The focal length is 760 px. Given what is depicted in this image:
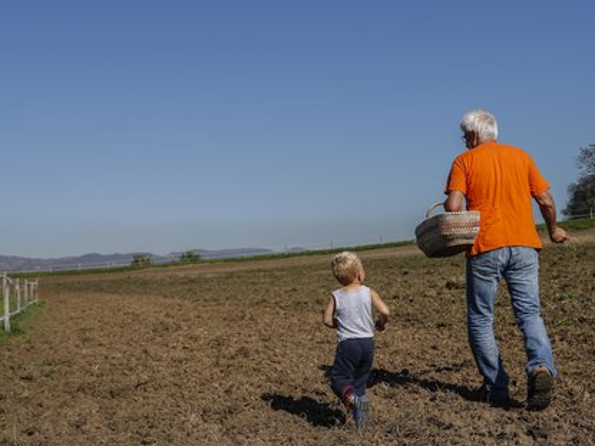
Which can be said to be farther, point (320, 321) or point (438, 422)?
point (320, 321)

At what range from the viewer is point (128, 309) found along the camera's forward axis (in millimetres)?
19304

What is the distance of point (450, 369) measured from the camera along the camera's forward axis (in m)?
7.40

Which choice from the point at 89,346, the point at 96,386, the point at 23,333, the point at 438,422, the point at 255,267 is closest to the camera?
the point at 438,422

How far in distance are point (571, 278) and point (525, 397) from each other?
8632 millimetres

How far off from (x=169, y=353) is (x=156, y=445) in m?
4.52

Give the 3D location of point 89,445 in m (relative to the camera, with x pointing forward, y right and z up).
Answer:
(5.45, -1.48, -1.58)

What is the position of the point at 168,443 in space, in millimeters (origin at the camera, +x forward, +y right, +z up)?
(5366, -904, -1547)

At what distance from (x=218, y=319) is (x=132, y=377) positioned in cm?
632

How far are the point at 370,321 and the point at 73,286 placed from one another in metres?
42.1

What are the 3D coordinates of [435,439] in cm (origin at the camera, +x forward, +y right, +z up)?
(489, 88, -139)

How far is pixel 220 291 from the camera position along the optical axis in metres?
24.2

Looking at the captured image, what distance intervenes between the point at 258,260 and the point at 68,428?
61.7 m

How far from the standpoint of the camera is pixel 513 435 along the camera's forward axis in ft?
16.0

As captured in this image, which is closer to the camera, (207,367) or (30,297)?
(207,367)

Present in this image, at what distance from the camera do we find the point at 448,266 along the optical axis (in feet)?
78.1

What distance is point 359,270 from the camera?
564 centimetres

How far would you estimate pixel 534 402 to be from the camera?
17.6 feet

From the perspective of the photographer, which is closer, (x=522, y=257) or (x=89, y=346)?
(x=522, y=257)

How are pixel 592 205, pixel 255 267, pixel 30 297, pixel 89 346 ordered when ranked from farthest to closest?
pixel 592 205 → pixel 255 267 → pixel 30 297 → pixel 89 346

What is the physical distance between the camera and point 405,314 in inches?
480

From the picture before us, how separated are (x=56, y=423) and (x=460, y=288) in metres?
10.2

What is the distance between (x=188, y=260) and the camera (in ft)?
254
